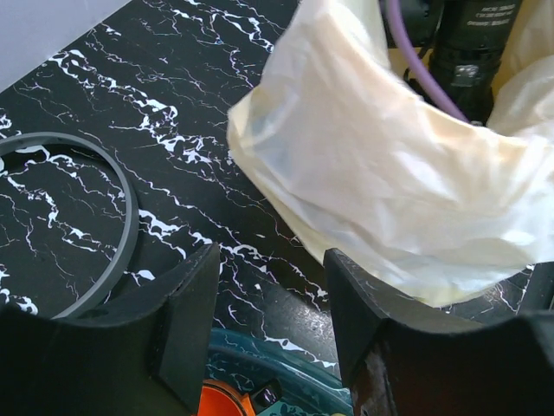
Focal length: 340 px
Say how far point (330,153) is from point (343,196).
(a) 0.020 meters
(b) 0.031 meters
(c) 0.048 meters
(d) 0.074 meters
(b)
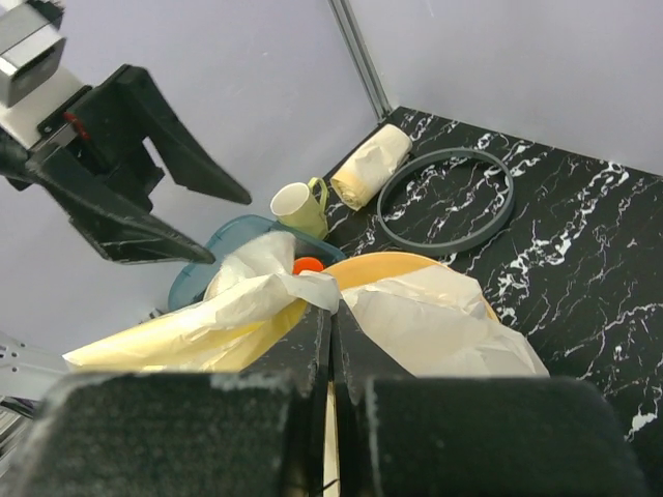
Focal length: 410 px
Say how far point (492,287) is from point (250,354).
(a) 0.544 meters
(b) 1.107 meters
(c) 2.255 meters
(a)
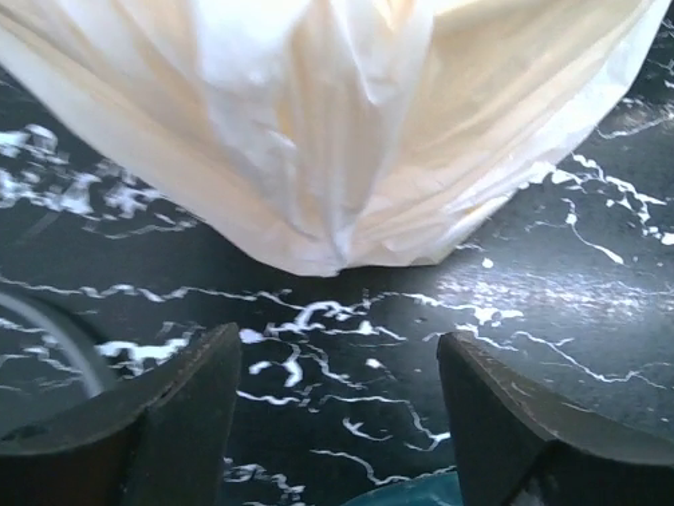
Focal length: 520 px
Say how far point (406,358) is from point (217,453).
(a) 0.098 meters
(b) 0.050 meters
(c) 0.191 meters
(c)
